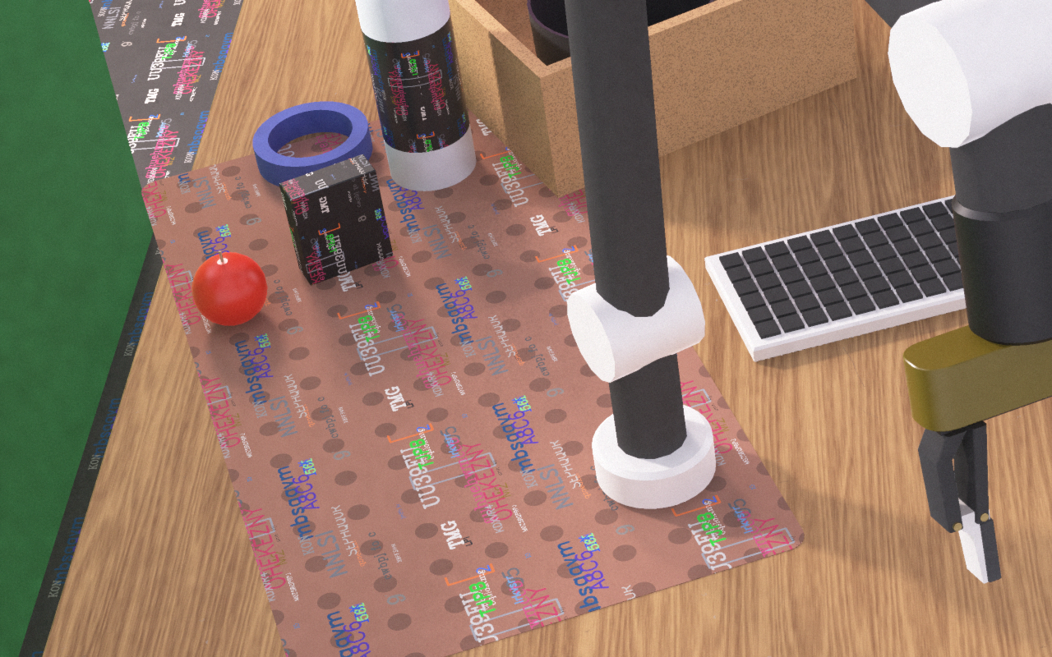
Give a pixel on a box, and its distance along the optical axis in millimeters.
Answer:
(336,219), 1987 millimeters

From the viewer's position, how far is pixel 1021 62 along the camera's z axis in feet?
3.655

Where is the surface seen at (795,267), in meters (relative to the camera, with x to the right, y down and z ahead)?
(0.213, -0.048, 1.916)

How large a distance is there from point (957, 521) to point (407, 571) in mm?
591

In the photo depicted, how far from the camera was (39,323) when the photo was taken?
272.6cm

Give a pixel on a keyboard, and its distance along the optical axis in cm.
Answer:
[842,279], 189.5 cm

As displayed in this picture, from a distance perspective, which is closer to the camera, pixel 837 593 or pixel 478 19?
pixel 837 593

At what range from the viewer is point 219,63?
3.517 metres

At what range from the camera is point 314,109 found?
7.167 ft

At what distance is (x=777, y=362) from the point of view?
185.2 centimetres

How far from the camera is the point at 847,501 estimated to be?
1.719 metres

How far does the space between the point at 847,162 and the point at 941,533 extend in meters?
0.465

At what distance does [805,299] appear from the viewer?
6.173 ft

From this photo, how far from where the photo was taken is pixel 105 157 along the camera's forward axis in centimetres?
300.9

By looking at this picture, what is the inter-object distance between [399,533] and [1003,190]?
2.353 feet

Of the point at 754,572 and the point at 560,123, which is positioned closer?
the point at 754,572

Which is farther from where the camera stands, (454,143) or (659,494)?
(454,143)

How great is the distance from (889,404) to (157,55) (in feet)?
6.540

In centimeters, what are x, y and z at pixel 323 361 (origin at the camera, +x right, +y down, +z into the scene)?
(-16.1, 2.6, 192.8)
